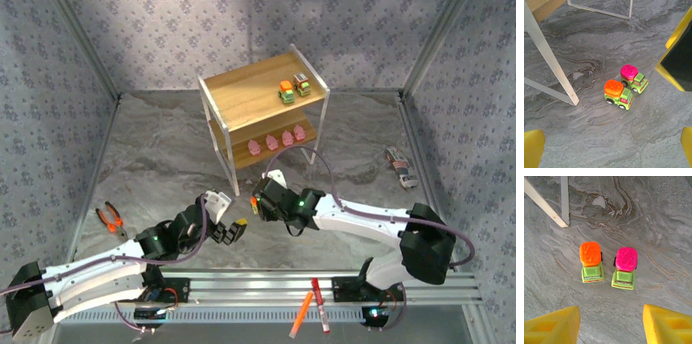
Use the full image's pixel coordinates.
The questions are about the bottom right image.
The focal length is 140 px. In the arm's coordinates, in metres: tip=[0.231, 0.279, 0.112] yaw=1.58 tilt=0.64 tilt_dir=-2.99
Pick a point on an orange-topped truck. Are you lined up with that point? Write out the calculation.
Orange-topped truck: pixel (591, 262)
Going straight down, the gripper lands at: (618, 299)
Gap right in the picture ≈ -0.029 m
Gap up in the picture ≈ 0.046 m
Picture right, in the arm's axes = (cos(yaw), sin(yaw)) = (cos(1.58), sin(1.58)) = (-0.009, 1.000)
Picture up, in the arm's axes = (-sin(yaw), cos(yaw)) = (-1.000, -0.009)
Move = gap right × picture right + gap up × picture up = -0.029 × (-0.009, 1.000) + 0.046 × (-1.000, -0.009) = (-0.046, -0.029) m
New position = tip + move = (0.231, 0.279) + (-0.046, -0.029) = (0.185, 0.250) m
Length of the move = √((-0.046)² + (-0.029)²) = 0.054 m
Lined up (within 0.02 m)? 0.054 ≥ 0.02, so no
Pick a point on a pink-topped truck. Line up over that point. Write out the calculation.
Pink-topped truck: pixel (625, 267)
Going straight down, the gripper lands at: (618, 299)
Gap right in the picture ≈ 0.011 m
Gap up in the picture ≈ 0.039 m
Picture right, in the arm's axes = (cos(yaw), sin(yaw)) = (cos(1.58), sin(1.58)) = (-0.009, 1.000)
Picture up, in the arm's axes = (-sin(yaw), cos(yaw)) = (-1.000, -0.009)
Move = gap right × picture right + gap up × picture up = 0.011 × (-0.009, 1.000) + 0.039 × (-1.000, -0.009) = (-0.039, 0.011) m
New position = tip + move = (0.231, 0.279) + (-0.039, 0.011) = (0.192, 0.290) m
Length of the move = √((-0.039)² + 0.011²) = 0.041 m
Already lined up (within 0.02 m)? 0.041 ≥ 0.02, so no
